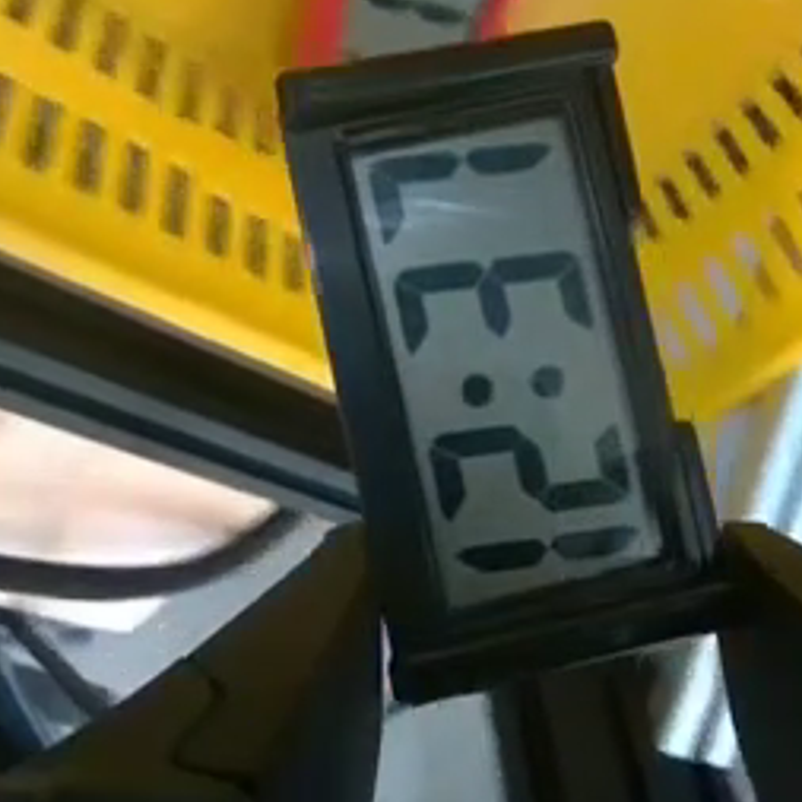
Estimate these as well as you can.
(1) How far away does the digital display sit from the point where this was shot? Use cm.
Solution: 9.6 cm
(2) I'd like to know the width of the digital display. Use cm.
Solution: 2.0 cm
(3) How long would the digital display be if I held it up to a ruler? Use cm.
Solution: 4.3 cm
(4) Along the viewing direction, how far away is the yellow basket located at (14, 36)? Use cm.
Solution: 14.9 cm
(5) How far is the digital display located at (508, 366) to the yellow basket located at (14, 36)? Use cm.
Solution: 10.1 cm
